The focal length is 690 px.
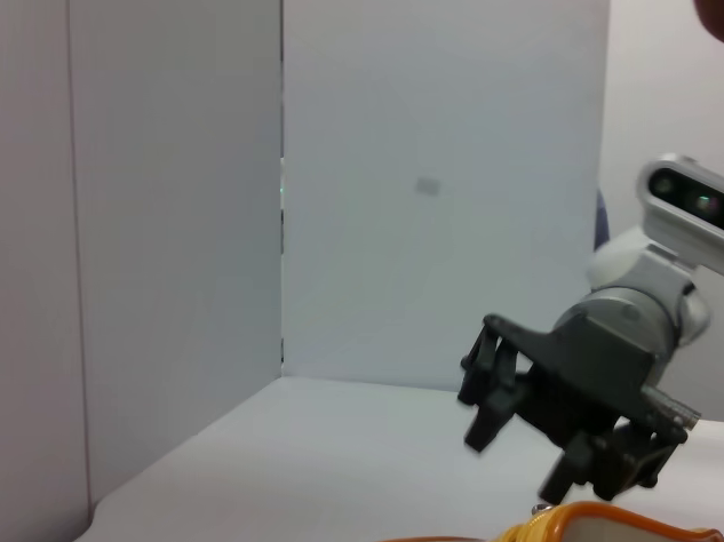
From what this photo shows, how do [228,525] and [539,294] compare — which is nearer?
[228,525]

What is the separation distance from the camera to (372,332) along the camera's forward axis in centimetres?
94.1

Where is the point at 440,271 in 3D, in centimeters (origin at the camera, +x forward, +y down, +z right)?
(90.6, 0.1, 10.3)

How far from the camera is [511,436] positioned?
0.761 metres

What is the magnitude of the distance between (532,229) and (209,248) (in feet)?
1.289

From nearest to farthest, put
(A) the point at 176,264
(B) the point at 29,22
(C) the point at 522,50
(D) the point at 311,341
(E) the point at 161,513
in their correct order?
1. (B) the point at 29,22
2. (E) the point at 161,513
3. (A) the point at 176,264
4. (C) the point at 522,50
5. (D) the point at 311,341

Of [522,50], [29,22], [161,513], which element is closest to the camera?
[29,22]

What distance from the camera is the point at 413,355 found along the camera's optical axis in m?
0.929

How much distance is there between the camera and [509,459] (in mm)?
703

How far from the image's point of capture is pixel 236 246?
83.0cm

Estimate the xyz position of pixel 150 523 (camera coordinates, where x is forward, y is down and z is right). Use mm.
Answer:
(575, 207, -174)

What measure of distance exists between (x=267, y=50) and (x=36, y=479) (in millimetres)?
574

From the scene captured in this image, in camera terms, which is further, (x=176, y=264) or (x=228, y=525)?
(x=176, y=264)

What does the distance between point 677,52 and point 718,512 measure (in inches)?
55.90

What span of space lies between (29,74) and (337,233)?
0.484m

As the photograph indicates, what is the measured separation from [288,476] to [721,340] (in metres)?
1.519

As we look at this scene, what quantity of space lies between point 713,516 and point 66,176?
0.597 metres

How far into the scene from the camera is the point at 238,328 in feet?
2.776

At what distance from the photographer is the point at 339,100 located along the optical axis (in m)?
0.913

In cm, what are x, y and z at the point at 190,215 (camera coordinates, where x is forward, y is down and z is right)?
(73.0, -5.8, -18.0)

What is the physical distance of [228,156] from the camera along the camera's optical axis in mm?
803

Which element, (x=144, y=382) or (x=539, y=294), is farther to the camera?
(x=539, y=294)

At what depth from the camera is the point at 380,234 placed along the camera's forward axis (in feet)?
3.025
